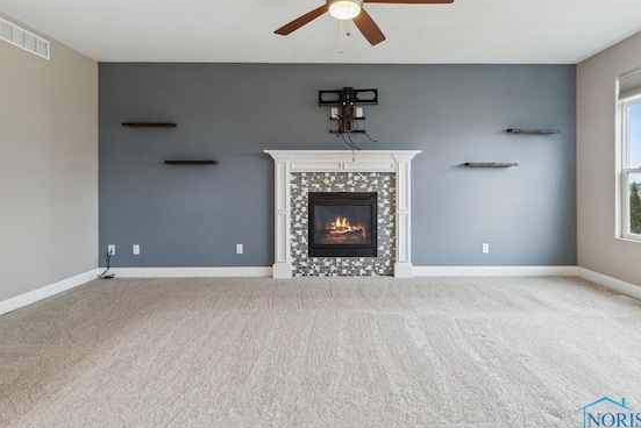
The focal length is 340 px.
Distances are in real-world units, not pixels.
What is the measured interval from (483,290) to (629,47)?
9.52 ft

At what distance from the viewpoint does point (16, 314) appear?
10.3 ft

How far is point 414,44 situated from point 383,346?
9.93 feet

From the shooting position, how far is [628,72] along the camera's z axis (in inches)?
132

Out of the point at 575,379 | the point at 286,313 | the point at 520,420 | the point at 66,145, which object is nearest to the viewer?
the point at 520,420

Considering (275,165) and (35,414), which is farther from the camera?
(275,165)

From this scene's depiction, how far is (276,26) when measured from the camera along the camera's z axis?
323 cm

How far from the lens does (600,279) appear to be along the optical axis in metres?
3.83

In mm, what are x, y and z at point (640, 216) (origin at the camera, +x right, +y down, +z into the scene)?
(3298, 29, 3414)

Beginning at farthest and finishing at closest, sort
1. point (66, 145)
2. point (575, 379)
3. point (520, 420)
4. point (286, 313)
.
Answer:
1. point (66, 145)
2. point (286, 313)
3. point (575, 379)
4. point (520, 420)

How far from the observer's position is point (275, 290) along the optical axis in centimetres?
379

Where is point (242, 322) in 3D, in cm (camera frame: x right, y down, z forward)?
(-64, 89, 289)

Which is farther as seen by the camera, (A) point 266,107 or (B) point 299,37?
(A) point 266,107

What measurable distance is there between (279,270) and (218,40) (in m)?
2.66

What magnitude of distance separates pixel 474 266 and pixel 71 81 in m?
5.18

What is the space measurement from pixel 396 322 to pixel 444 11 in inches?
105

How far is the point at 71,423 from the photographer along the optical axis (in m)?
1.69

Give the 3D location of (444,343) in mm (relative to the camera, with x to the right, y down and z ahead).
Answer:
(889, 921, 2440)

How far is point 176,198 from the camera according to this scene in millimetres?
4372

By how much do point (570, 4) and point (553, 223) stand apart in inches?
101

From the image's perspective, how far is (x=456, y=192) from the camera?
427 centimetres

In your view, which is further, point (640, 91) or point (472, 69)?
point (472, 69)

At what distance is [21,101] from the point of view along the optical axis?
3.30 m
